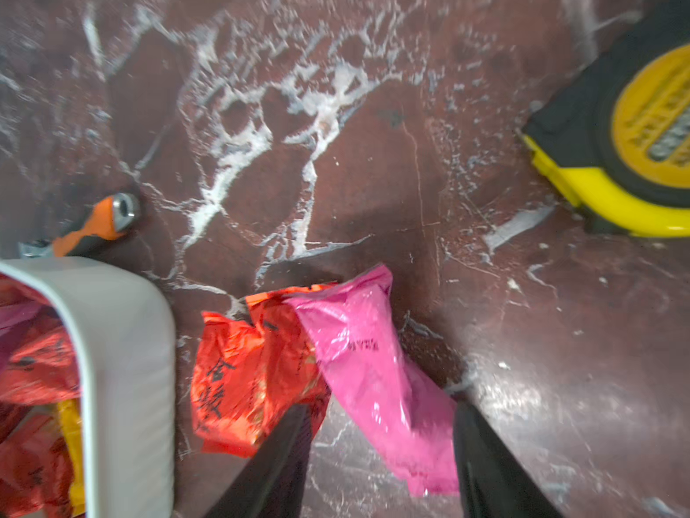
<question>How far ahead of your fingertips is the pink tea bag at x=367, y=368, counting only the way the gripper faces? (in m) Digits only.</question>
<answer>0.036</answer>
